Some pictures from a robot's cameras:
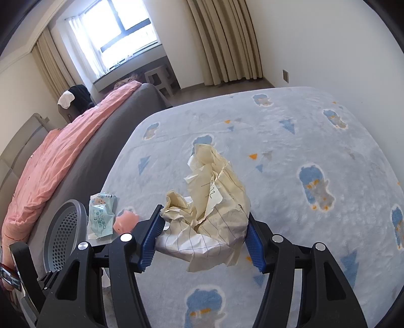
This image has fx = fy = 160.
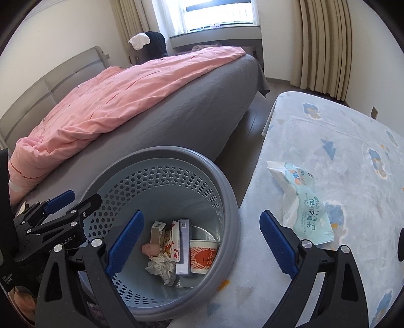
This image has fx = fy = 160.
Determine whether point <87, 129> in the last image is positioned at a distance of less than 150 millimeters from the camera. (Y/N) N
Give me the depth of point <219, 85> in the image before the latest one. Approximately 1690 millimeters.
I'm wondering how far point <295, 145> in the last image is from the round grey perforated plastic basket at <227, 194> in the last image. approx 161 millimeters
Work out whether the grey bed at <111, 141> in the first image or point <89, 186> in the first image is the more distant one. The grey bed at <111, 141> in the first image, it's more distant.
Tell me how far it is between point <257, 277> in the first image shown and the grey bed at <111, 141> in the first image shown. Straight line: 739 millimeters.
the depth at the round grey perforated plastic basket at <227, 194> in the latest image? Depth: 173 millimeters.
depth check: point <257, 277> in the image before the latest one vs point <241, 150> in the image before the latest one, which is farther Point <241, 150> in the image before the latest one lies farther out.
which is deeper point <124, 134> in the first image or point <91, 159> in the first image That would be point <124, 134> in the first image.
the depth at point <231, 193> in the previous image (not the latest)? Depth: 104 millimeters.
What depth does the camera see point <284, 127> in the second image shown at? It's roughly 270 millimeters from the lens.
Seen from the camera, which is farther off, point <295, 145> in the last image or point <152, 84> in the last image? Point <152, 84> in the last image is the more distant one.
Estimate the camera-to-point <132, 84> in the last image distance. Roughly 401 millimeters.
